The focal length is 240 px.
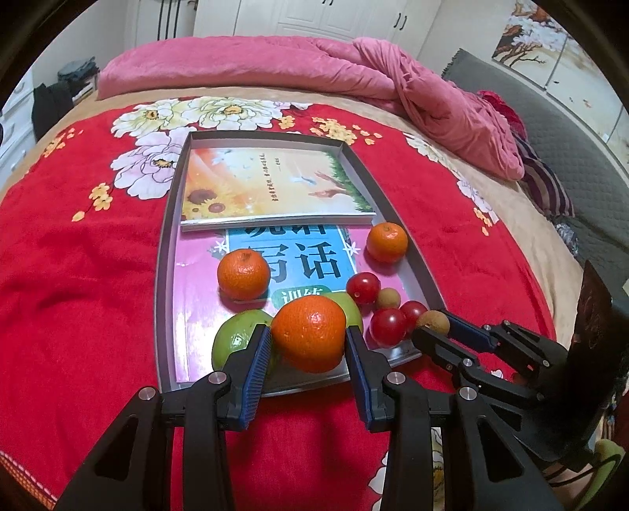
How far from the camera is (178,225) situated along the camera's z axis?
0.652 feet

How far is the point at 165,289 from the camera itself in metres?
0.154

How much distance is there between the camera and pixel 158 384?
10.4 cm

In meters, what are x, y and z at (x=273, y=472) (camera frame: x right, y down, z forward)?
(-0.025, 0.138, 0.121)

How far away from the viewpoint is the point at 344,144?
1.069 feet

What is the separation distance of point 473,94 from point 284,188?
133.5 centimetres

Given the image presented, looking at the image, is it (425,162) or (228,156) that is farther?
(425,162)

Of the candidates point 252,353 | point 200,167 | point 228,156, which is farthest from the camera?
point 228,156

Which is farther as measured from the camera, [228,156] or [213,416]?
[228,156]

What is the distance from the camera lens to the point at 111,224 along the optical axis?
0.173 metres

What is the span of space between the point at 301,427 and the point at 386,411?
0.106m

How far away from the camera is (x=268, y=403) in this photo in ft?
0.484

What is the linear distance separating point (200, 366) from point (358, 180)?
10.89 inches

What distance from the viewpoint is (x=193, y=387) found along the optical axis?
2.78 inches

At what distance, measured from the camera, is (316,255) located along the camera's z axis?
0.224m

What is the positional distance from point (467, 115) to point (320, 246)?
62.7 cm

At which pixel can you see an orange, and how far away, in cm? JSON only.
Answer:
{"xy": [309, 334], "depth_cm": 10.7}

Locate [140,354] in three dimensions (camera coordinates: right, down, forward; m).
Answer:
(-0.123, 0.062, 0.136)
